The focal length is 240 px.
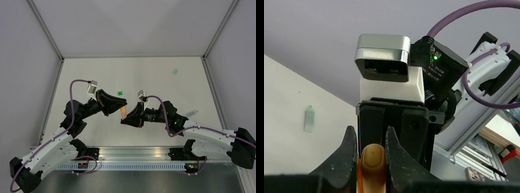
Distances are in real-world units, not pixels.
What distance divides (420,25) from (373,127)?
0.600 m

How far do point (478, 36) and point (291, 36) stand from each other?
1.984ft

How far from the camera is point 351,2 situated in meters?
0.733

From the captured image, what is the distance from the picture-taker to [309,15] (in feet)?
2.502

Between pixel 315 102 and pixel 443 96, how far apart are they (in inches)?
20.64

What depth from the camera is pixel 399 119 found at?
0.670 ft

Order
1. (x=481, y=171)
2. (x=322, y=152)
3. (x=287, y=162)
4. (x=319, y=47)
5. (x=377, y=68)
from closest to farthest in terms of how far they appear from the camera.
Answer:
(x=377, y=68)
(x=287, y=162)
(x=322, y=152)
(x=319, y=47)
(x=481, y=171)

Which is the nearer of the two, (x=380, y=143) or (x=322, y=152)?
(x=380, y=143)

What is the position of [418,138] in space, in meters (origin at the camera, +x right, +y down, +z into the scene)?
(0.021, 0.034, 0.194)

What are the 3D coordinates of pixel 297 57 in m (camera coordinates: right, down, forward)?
(-0.336, -0.140, 0.829)

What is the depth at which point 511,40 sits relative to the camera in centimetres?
72.5

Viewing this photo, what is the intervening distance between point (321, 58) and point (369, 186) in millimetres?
771

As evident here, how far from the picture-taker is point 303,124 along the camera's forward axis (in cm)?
61.5

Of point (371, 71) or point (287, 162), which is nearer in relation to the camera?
point (371, 71)

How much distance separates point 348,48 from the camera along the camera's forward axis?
79.9cm

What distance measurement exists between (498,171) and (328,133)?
75.3 cm

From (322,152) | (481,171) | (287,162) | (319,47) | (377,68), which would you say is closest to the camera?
(377,68)

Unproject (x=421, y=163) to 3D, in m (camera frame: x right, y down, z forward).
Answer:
(0.025, 0.057, 0.206)

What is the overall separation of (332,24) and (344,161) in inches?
29.39

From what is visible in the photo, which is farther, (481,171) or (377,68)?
(481,171)

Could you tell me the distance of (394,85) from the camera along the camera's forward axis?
0.210 meters

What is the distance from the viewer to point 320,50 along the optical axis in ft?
2.664

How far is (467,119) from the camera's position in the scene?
850mm
